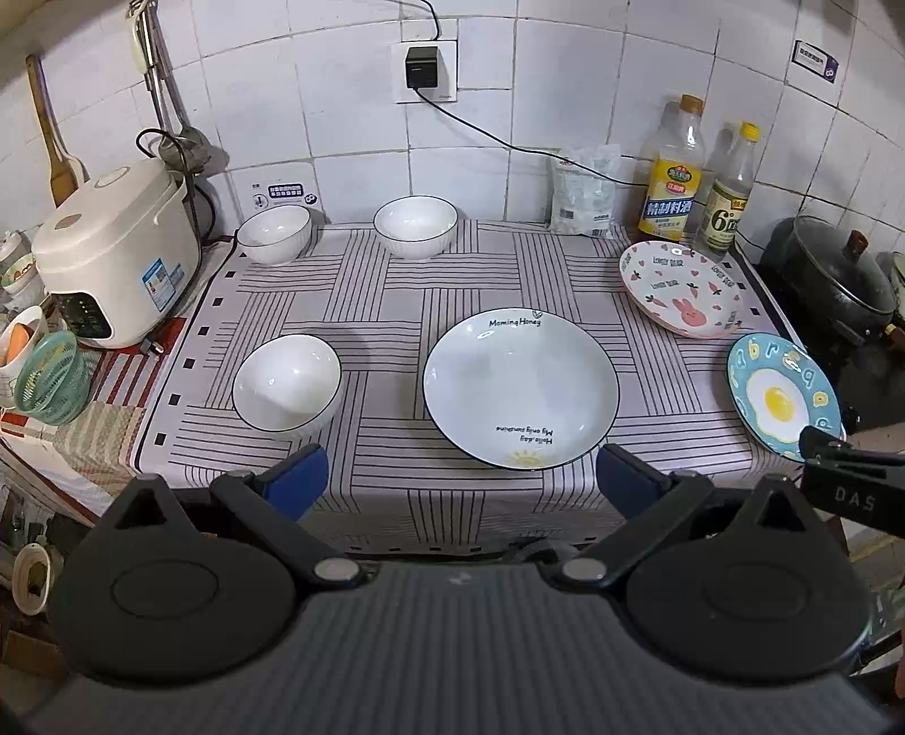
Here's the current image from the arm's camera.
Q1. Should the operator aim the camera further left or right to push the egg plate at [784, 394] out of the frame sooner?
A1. Left

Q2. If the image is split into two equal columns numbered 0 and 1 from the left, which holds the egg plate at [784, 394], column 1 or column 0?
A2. Column 1

